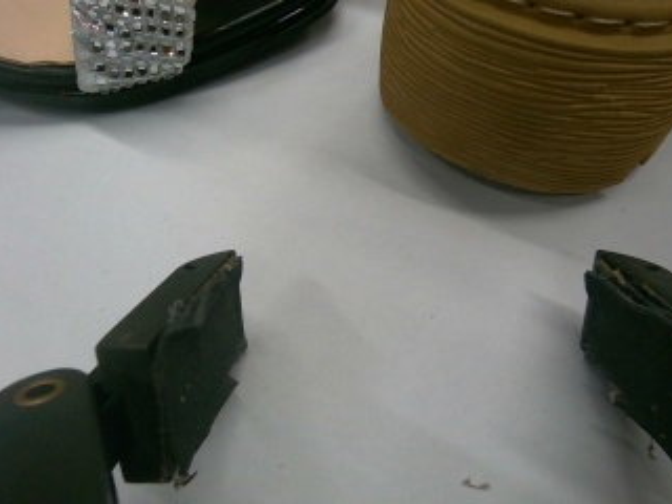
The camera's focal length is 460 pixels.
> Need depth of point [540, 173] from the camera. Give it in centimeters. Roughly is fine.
Around 11 cm.
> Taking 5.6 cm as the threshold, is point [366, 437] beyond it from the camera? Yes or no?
Yes
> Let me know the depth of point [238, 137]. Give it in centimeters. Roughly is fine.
It's about 14 cm away.
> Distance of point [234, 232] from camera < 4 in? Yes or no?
No
